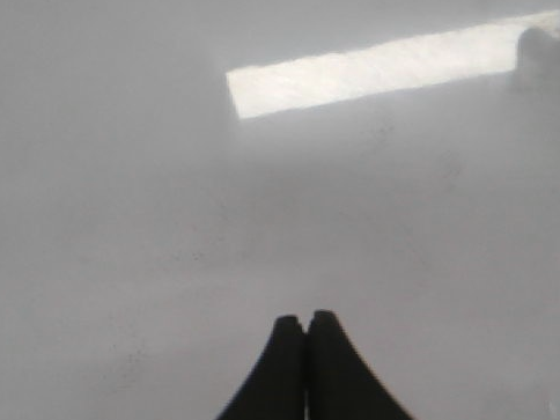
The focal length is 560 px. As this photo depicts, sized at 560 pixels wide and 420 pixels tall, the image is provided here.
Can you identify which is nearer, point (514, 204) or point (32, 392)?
point (514, 204)

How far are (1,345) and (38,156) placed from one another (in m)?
0.069

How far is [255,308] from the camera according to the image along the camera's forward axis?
190mm

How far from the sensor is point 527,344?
170 mm

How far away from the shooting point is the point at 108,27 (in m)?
0.215

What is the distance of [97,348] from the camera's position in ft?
0.660

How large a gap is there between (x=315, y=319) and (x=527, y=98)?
115 mm

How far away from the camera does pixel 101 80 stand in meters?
0.212

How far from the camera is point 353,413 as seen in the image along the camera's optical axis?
0.253ft

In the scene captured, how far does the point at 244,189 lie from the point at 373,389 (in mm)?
119

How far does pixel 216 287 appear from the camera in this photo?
7.62 inches

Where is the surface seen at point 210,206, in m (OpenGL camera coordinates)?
(-0.024, 0.001, -0.197)

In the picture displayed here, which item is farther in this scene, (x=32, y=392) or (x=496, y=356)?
(x=32, y=392)

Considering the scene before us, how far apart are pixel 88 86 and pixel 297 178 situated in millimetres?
87

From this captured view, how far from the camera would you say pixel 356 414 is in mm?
77

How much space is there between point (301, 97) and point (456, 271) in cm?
7.8

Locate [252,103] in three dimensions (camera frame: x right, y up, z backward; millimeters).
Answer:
(-9, 37, -198)

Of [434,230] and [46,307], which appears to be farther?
[46,307]

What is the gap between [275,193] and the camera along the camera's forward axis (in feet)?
0.633

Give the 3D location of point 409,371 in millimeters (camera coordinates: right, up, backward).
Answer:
(41, -51, -178)

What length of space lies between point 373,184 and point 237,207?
4.7 centimetres
